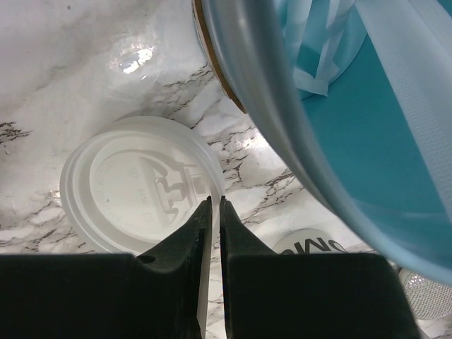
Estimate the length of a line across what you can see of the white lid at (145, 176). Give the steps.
Physical span ≈ 9.7 cm
Endpoints: (72, 224), (202, 139)
Span in the image = √((202 - 72)² + (224 - 139)²) = 155 px
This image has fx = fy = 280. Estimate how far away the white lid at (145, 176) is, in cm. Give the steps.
Depth = focal length × physical span / span in the image = 280 × 9.7 / 155 = 17.5 cm
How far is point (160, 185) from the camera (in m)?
0.174
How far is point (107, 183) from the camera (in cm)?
17.5
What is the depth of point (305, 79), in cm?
16.8
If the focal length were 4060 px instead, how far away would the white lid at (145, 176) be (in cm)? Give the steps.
Depth = focal length × physical span / span in the image = 4060 × 9.7 / 155 = 254.1 cm
